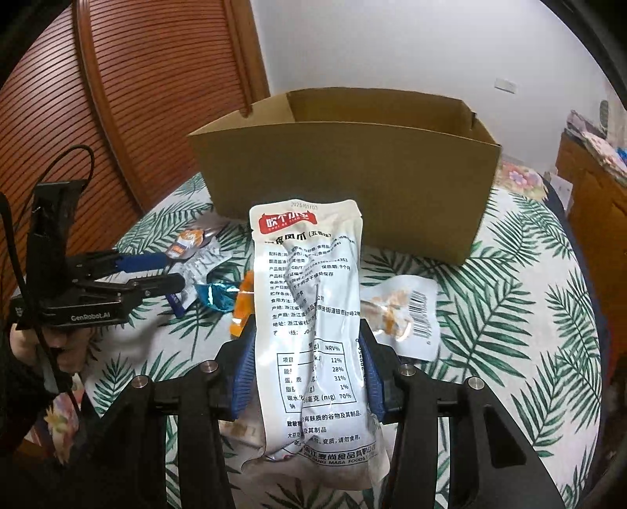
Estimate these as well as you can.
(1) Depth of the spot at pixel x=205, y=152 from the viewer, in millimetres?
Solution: About 238 mm.
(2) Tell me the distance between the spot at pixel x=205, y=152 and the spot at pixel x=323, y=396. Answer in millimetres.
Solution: About 264 mm.
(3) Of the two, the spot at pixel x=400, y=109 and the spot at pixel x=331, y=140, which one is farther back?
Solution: The spot at pixel x=400, y=109.
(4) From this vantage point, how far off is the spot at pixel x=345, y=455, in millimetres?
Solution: About 68 mm.
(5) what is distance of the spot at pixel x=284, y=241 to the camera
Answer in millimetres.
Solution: About 138 mm.
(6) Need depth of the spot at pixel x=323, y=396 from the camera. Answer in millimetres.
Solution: About 84 mm.
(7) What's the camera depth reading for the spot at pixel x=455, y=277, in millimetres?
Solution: About 192 mm.
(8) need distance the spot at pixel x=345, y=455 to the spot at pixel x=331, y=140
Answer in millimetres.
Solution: About 193 mm.
